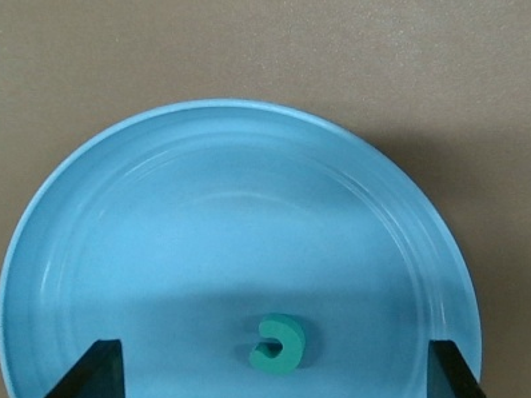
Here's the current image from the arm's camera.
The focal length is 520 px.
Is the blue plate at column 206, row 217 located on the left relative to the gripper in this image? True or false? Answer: true
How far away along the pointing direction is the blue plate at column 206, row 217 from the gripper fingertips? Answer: 63 millimetres
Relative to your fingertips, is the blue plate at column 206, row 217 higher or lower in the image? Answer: higher
